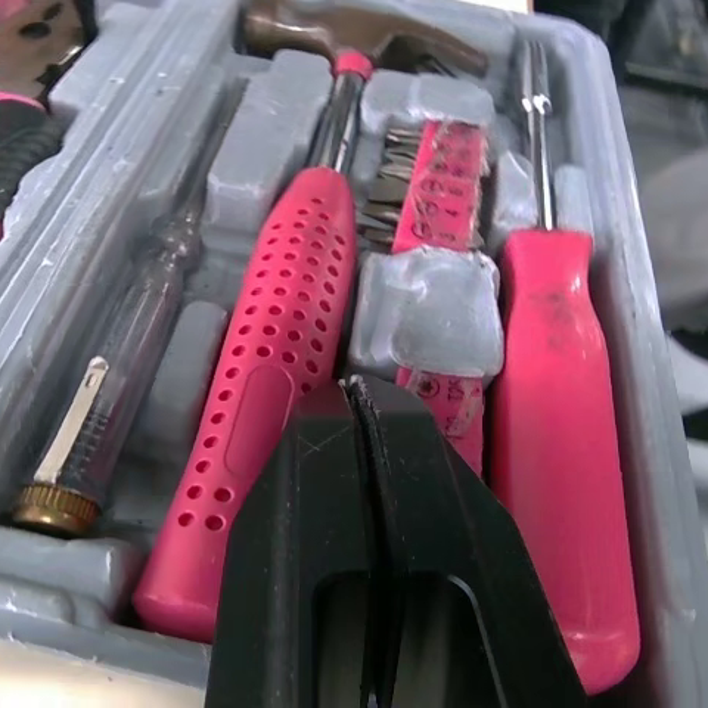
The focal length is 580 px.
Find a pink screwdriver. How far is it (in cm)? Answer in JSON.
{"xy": [561, 413], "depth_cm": 9.9}
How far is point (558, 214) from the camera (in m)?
0.14
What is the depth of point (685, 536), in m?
0.09
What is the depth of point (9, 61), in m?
0.15
